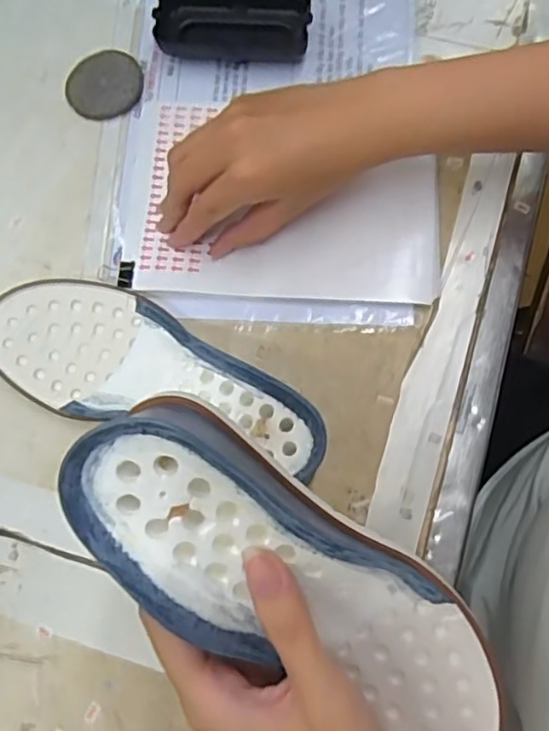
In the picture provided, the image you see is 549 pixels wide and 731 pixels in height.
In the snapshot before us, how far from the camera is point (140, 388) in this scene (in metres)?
0.402

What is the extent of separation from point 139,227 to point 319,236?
126 millimetres

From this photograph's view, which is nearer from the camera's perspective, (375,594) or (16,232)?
(375,594)

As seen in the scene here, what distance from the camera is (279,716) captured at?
24.4cm

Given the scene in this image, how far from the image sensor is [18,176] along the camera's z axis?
47.7 centimetres

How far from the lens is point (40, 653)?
38.0 centimetres

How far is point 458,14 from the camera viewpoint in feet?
1.606

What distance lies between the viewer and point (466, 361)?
413mm

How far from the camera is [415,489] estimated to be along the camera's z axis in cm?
38.6

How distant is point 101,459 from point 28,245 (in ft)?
0.919

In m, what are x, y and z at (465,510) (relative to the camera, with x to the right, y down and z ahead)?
(0.127, 0.098, 0.407)

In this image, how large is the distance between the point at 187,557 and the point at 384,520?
0.172 m

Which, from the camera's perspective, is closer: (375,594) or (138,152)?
(375,594)

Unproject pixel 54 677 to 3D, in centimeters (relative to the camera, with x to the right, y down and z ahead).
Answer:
(-12.9, 18.8, 37.7)

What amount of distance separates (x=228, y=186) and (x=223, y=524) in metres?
0.208

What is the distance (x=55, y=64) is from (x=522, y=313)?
507mm

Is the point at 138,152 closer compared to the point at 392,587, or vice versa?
the point at 392,587

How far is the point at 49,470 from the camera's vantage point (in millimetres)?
407

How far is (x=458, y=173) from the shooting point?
17.42 inches

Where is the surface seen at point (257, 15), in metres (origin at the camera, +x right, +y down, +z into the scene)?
(-0.011, -0.258, 0.490)

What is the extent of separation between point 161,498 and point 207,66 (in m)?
0.369
